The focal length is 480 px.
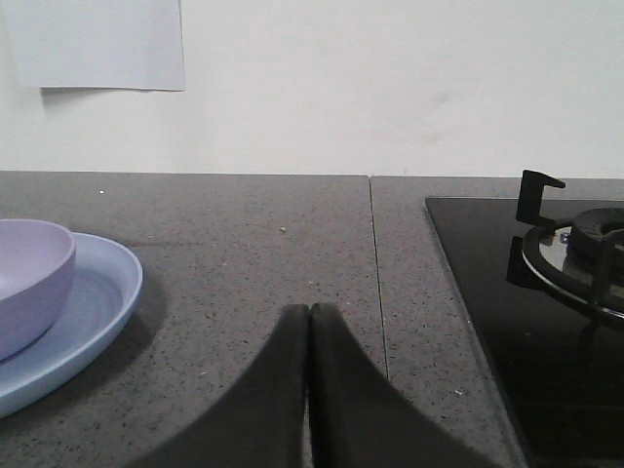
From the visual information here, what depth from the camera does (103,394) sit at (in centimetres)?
27.1

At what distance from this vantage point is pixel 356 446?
0.062 m

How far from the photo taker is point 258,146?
65.4 cm

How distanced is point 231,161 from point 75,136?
21.6 cm

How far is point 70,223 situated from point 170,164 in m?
0.189

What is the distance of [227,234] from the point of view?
0.481 m

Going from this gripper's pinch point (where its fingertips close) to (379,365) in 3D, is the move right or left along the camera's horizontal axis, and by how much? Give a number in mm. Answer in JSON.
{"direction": "right", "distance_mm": 41}

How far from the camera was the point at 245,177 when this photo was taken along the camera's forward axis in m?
0.652

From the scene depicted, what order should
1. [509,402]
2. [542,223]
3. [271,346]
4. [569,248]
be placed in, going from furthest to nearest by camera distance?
[542,223]
[569,248]
[509,402]
[271,346]

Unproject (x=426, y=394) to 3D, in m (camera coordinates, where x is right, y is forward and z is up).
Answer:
(0.064, 0.271, -0.097)

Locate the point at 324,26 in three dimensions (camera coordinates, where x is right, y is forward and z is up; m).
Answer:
(0.015, 0.589, 0.233)

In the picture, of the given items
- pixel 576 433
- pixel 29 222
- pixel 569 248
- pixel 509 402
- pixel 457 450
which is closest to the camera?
pixel 457 450

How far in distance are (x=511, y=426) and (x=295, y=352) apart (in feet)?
0.673

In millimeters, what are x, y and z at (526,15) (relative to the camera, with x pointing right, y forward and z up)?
(249, 566, 237)

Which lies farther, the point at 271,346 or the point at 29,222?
the point at 29,222

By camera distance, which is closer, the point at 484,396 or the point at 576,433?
the point at 576,433

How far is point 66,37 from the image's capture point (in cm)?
60.4

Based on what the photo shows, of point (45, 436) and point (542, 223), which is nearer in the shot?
point (45, 436)

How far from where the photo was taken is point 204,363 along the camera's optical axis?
0.969 feet

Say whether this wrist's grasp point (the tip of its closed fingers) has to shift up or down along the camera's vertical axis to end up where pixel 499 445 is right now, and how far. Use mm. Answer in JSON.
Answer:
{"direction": "down", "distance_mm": 80}

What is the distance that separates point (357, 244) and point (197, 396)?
0.228m

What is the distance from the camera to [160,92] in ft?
2.086

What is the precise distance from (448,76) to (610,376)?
1.374ft

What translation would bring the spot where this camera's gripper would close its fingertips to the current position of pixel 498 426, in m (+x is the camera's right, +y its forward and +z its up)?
(0.095, 0.128, -0.076)

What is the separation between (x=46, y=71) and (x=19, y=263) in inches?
14.78

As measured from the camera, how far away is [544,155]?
2.058ft

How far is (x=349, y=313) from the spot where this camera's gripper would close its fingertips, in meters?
0.230
